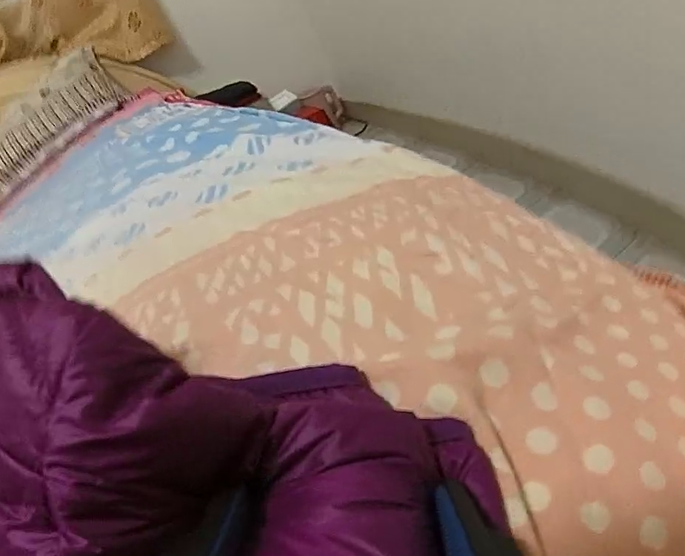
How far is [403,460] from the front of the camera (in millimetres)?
105

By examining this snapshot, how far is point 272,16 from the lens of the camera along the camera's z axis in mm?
1665

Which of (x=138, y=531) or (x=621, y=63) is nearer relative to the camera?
(x=138, y=531)

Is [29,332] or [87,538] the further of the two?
[29,332]

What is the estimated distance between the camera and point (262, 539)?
0.288ft

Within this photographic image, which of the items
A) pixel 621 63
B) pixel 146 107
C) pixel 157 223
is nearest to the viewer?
pixel 157 223

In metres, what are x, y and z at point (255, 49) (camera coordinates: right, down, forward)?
(-0.350, -0.981, 1.708)

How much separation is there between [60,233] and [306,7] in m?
1.64

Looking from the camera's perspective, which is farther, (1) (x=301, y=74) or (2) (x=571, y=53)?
(1) (x=301, y=74)

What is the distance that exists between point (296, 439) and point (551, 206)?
1.22m

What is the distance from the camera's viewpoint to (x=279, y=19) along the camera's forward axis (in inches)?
66.21

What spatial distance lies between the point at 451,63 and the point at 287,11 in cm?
85.5

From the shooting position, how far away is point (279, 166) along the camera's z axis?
0.34 meters

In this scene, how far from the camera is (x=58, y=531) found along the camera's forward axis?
0.08 metres

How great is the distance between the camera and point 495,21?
3.196ft

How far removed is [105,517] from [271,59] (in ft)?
6.45

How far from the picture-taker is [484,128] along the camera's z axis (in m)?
1.30

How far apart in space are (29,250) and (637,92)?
1.09 metres

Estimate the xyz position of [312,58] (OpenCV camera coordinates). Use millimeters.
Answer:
(-123, -980, 1831)

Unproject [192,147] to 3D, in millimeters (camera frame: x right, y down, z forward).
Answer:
(-160, -148, 464)

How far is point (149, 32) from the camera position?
4.688 ft

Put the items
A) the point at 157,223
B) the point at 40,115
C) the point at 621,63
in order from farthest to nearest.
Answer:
the point at 40,115 > the point at 621,63 > the point at 157,223

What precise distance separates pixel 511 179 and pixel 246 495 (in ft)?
4.48
